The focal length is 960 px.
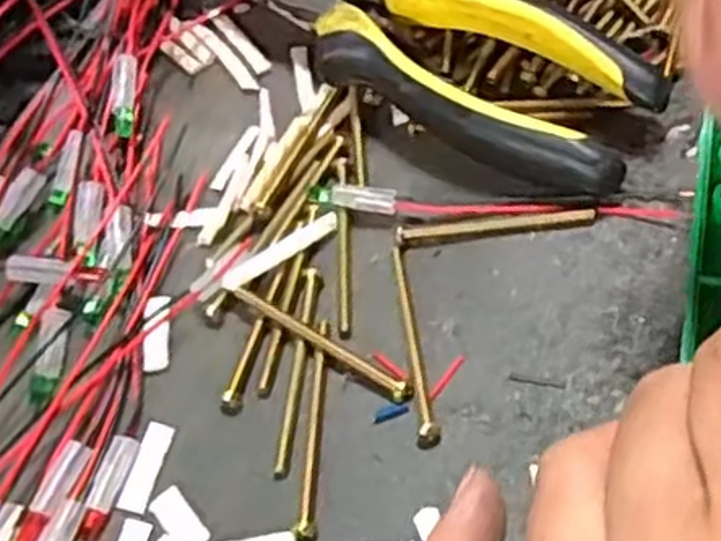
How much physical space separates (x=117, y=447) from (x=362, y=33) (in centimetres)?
13.1

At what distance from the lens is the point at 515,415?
0.805ft

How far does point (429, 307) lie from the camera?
10.49 inches

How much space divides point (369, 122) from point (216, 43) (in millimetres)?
63

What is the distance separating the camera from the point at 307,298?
27.2 centimetres

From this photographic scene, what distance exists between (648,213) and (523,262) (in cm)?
3.7

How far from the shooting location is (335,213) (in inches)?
11.23

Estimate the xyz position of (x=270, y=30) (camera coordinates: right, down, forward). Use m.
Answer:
(-0.029, -0.081, 0.328)

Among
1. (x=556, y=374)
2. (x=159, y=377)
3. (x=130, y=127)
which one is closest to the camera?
(x=556, y=374)

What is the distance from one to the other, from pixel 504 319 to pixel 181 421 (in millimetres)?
89

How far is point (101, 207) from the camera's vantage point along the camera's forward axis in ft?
0.97

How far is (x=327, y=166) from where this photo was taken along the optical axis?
0.29 meters

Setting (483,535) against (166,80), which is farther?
(166,80)

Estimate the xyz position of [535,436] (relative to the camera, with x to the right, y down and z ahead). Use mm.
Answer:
(44, 41, 241)

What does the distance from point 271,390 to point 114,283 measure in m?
0.06

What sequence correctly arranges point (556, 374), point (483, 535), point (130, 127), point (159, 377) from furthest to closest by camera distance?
point (130, 127) → point (159, 377) → point (556, 374) → point (483, 535)

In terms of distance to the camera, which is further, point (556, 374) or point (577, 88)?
point (577, 88)

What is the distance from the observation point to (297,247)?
280 millimetres

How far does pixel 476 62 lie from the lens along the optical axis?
0.970ft

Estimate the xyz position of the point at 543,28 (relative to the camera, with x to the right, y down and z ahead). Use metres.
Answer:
(0.052, -0.069, 0.267)

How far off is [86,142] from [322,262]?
8.1cm

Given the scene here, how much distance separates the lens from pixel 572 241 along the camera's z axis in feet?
0.86

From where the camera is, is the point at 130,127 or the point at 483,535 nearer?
the point at 483,535
